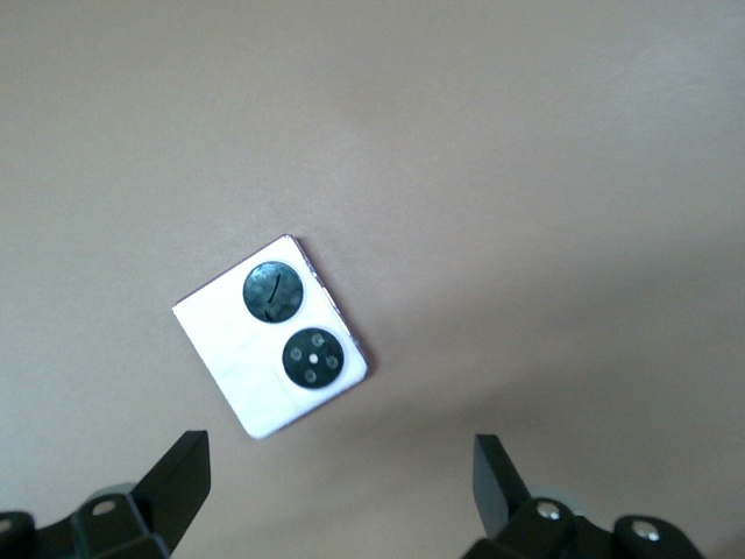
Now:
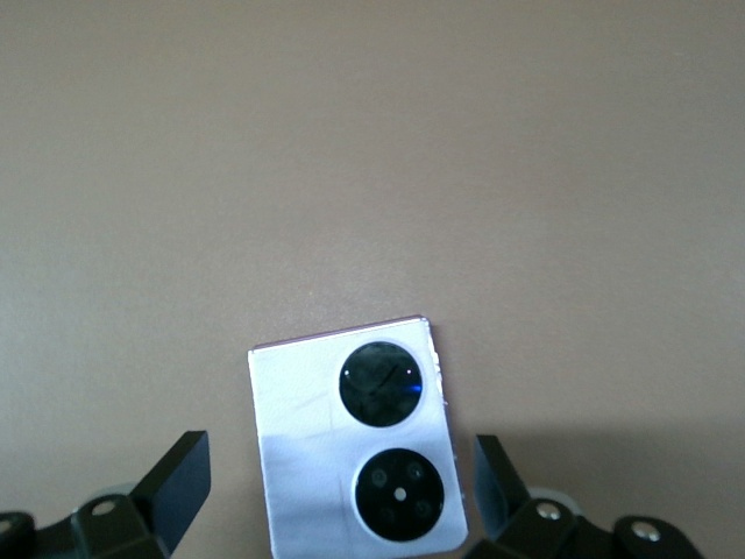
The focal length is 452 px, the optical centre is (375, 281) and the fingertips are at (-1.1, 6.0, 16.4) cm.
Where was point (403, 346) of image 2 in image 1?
[279, 260]
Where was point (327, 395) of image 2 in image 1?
[240, 315]
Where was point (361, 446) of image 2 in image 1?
[276, 339]
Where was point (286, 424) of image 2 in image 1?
[220, 346]
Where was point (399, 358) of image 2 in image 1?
[279, 269]
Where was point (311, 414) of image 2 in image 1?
[234, 332]
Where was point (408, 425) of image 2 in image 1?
[302, 312]
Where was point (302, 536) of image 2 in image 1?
[261, 411]
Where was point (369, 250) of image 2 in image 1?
[234, 200]
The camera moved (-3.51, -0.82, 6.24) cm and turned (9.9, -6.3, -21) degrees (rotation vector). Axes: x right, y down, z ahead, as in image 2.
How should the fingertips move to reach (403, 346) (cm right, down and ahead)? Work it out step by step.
Same point in image 1: (279, 260)
Lens distortion: small
Corrected for the turn = (279, 260) rotated by (-9.9, 6.3, 21) degrees = (328, 313)
Shift in x = 328 - 403 = -75 px
Pixels from centre = 328 - 375 = -47 px
Depth = (focal length * move right - pixels from centre * move ahead) / shift = (452 * (-3.51) - (-47) * 6.24) / (-75) = (-1586.52 - (-293.28)) / (-75) = -1293.24 / (-75) = 17.2 cm
Right of the camera = (x - centre x) * depth / focal length = (403 - 375) * 17.2 / 452 = 1.1 cm
Down from the camera = (y - centre y) * depth / focal length = (346 - 281) * 17.2 / 452 = 2.5 cm
From the fingertips = (right, down, depth) - fingertips = (1.1, 2.5, 17.2) - (-1.1, 6.0, 16.4) = (2.2, -3.5, 0.8) cm
Between the fingers? no
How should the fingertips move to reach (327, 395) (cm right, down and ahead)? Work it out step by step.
Same point in image 1: (240, 315)
Lens distortion: small
Corrected for the turn = (240, 315) rotated by (-9.9, 6.3, 21) degrees = (272, 350)
Shift in x = 272 - 327 = -55 px
Pixels from centre = 272 - 375 = -103 px
Depth = (focal length * move right - pixels from centre * move ahead) / shift = (452 * (-3.51) - (-103) * 6.24) / (-55) = (-1586.52 - (-642.72)) / (-55) = -943.8 / (-55) = 17.2 cm
Right of the camera = (x - centre x) * depth / focal length = (327 - 375) * 17.2 / 452 = -1.8 cm
Down from the camera = (y - centre y) * depth / focal length = (395 - 281) * 17.2 / 452 = 4.3 cm
From the fingertips = (right, down, depth) - fingertips = (-1.8, 4.3, 17.2) - (-1.1, 6.0, 16.4) = (-0.7, -1.7, 0.8) cm
Between the fingers? maybe
